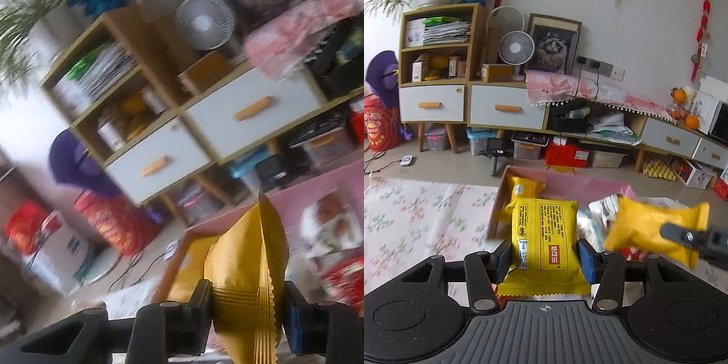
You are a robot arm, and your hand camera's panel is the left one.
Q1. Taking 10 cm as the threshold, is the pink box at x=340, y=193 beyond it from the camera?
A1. yes

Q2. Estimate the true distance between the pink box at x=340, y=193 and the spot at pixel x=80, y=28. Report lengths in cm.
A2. 117.2 cm

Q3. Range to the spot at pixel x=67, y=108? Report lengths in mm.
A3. 1230 mm

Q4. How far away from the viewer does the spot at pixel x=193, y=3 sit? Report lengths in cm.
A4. 99.0 cm

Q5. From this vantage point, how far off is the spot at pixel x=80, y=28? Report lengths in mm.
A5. 1159 mm

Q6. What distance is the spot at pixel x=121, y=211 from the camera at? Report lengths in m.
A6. 1.484 m

